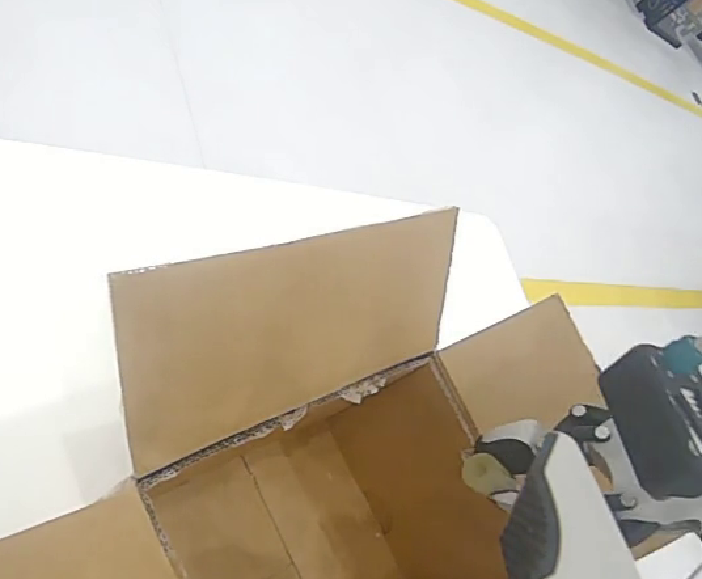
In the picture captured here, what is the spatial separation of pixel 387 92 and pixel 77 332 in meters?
2.089

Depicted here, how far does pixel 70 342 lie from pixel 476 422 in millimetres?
357

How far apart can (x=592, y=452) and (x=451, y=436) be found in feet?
0.560

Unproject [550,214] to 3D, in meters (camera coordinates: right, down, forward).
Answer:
(0.824, -0.300, 2.874)

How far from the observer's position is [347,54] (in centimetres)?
240.0

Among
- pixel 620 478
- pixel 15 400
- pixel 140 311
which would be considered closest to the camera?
pixel 140 311

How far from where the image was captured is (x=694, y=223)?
4.050 meters

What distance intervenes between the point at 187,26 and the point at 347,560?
1735mm

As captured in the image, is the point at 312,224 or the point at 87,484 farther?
the point at 312,224

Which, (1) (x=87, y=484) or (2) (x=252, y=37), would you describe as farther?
(2) (x=252, y=37)

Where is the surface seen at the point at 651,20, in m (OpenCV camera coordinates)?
(2.258, -2.009, 5.492)

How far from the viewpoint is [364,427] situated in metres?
0.604

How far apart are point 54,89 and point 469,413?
135.3 cm

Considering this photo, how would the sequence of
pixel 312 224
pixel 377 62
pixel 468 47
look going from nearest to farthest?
pixel 312 224 → pixel 377 62 → pixel 468 47

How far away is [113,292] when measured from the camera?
31.4 cm

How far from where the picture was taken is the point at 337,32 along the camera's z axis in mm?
2426

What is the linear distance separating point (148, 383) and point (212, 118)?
1562mm

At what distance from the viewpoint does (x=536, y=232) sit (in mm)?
2702

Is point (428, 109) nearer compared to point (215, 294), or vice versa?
point (215, 294)

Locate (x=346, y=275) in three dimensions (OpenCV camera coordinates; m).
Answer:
(-0.004, -0.009, 0.437)

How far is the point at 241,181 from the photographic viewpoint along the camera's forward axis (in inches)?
29.71

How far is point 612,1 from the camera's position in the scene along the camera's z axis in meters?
5.078

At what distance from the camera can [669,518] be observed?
1.174ft
